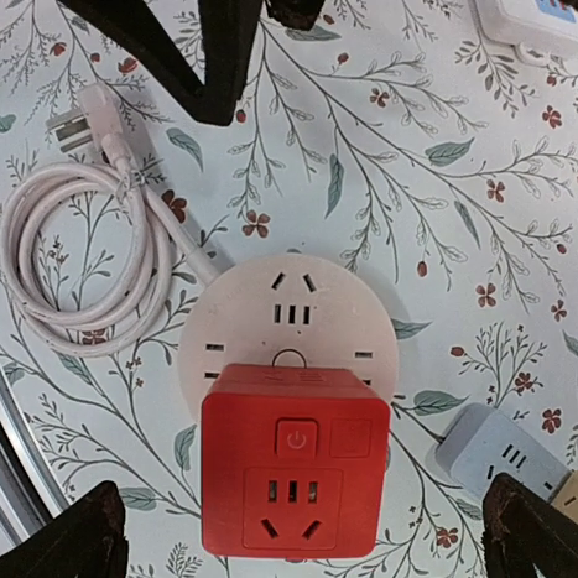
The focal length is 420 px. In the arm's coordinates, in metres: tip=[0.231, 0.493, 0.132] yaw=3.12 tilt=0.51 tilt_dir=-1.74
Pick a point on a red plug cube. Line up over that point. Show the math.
Red plug cube: pixel (292, 437)
Going straight down, the gripper lands at: (295, 466)
Gap right in the picture ≈ 0.000 m
Gap up in the picture ≈ 0.010 m
Picture right, in the arm's axes = (cos(yaw), sin(yaw)) = (cos(3.12), sin(3.12)) = (-1.000, 0.022)
Picture up, in the arm's axes = (-sin(yaw), cos(yaw)) = (-0.022, -1.000)
Move = gap right · picture right + gap up · picture up = 0.000 · (-1.000, 0.022) + 0.010 · (-0.022, -1.000) = (0.000, -0.010) m
New position = tip + move = (0.231, 0.493) + (0.000, -0.010) = (0.231, 0.483) m
Length of the move = √(0.000² + (-0.010)²) = 0.010 m
Lined up already (within 0.02 m)? 0.010 < 0.02, so yes
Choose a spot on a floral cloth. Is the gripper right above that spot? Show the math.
Floral cloth: pixel (510, 198)
Going straight down, the gripper lands at: (295, 466)
Gap right in the picture ≈ 0.137 m
Gap up in the picture ≈ 0.114 m
Picture right, in the arm's axes = (cos(yaw), sin(yaw)) = (cos(3.12), sin(3.12)) = (-1.000, 0.022)
Picture up, in the arm's axes = (-sin(yaw), cos(yaw)) = (-0.022, -1.000)
Move = gap right · picture right + gap up · picture up = 0.137 · (-1.000, 0.022) + 0.114 · (-0.022, -1.000) = (-0.140, -0.111) m
New position = tip + move = (0.231, 0.493) + (-0.140, -0.111) = (0.091, 0.382) m
Length of the move = √((-0.140)² + (-0.111)²) = 0.179 m
Lined up (within 0.02 m)? 0.179 ≥ 0.02, so no
